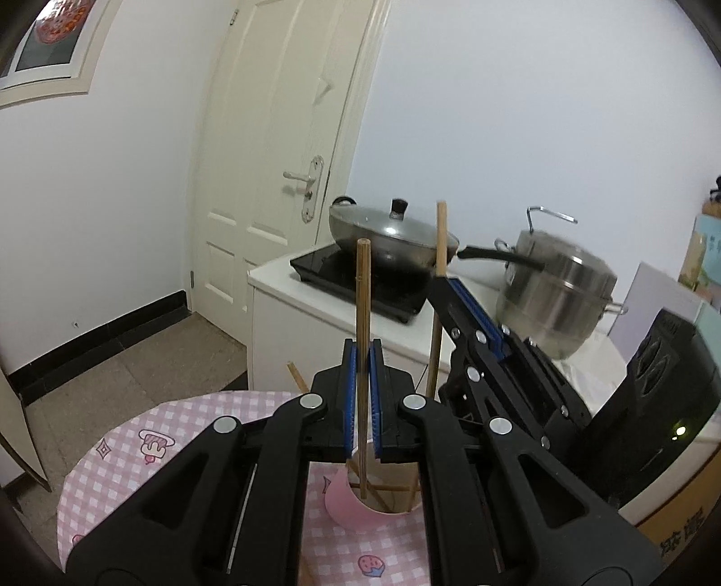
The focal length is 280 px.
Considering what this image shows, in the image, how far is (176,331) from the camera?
52.06 inches

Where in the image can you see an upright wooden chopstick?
(363, 289)

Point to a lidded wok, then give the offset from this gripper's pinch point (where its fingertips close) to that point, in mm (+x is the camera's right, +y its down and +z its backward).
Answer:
(388,235), offset (47, -115, -389)

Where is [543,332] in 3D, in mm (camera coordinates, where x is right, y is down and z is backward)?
(372, 113, -483)

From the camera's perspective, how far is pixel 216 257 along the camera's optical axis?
50.96 inches

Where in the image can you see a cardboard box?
(676, 532)

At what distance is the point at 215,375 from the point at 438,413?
1.369m

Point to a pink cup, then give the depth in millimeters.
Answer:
(345, 507), 185 millimeters

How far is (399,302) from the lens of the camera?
0.509 meters

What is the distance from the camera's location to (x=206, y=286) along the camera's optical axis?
4.595 ft

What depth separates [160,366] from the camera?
105.4 centimetres

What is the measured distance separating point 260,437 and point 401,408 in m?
0.042

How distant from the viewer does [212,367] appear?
1.187 m

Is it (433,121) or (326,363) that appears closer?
(326,363)

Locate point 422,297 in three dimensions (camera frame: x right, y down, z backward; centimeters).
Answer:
(11.8, 3.9, -54.7)

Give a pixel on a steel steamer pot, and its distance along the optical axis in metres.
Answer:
(554, 289), 0.457 metres

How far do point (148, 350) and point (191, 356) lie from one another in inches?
10.25

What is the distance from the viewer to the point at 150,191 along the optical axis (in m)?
1.063

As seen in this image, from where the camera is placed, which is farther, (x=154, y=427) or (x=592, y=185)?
(x=592, y=185)

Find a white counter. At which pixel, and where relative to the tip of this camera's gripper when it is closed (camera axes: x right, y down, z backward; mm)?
(280,293), offset (-159, -4, -391)

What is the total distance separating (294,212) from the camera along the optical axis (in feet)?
3.389

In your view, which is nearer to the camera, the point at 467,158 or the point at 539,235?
the point at 539,235

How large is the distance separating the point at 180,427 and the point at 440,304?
34.7 cm
